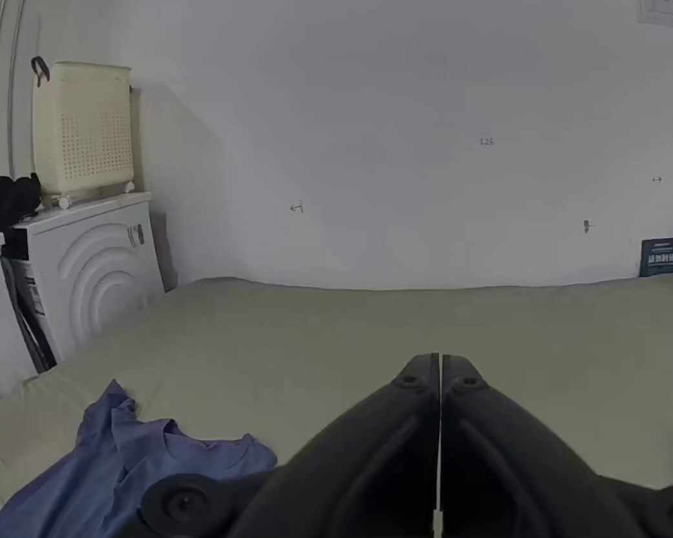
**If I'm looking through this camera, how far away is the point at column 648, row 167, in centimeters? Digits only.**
85

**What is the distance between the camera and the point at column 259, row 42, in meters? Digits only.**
1.11

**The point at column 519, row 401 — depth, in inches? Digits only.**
23

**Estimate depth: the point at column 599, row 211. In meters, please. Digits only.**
0.95

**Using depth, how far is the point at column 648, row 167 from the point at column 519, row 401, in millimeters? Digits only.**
931

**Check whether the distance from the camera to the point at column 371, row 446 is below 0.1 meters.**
yes

